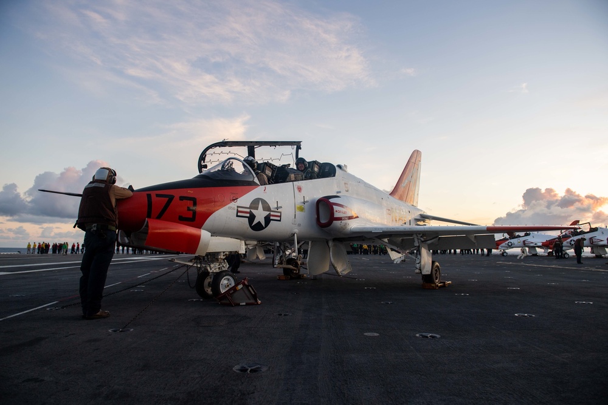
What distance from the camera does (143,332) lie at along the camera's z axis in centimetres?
453

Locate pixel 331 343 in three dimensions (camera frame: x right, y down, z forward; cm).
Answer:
(30, 157, 404)

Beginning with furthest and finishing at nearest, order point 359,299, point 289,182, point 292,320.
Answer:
point 289,182 > point 359,299 > point 292,320

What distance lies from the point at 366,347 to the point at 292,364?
0.98 metres

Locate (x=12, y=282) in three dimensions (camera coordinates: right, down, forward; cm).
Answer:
(-872, 238, 1089)

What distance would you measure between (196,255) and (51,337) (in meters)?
3.26

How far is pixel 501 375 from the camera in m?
3.00

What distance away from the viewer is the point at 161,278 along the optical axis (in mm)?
12789

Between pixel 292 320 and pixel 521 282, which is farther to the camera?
pixel 521 282

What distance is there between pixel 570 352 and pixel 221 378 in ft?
11.3

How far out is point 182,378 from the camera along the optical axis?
2924mm

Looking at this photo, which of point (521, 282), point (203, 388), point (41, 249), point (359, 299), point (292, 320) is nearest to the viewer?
point (203, 388)

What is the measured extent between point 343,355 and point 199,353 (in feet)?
4.73

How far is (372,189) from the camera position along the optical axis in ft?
40.3

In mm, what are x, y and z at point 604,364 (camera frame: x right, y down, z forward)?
(2724, 1465, 3297)

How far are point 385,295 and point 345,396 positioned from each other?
240 inches

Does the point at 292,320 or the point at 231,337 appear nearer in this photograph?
the point at 231,337

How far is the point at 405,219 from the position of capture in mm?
14094

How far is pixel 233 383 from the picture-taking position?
281cm

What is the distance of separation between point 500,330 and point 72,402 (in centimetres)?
467

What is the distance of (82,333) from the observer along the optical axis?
176 inches

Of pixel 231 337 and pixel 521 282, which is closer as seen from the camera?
pixel 231 337

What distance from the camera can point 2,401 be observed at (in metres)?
2.43
